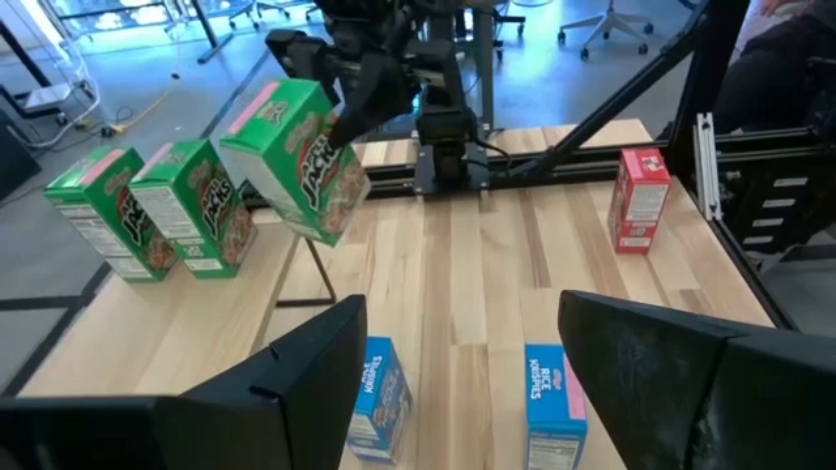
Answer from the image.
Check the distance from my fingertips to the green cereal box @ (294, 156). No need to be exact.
22 cm
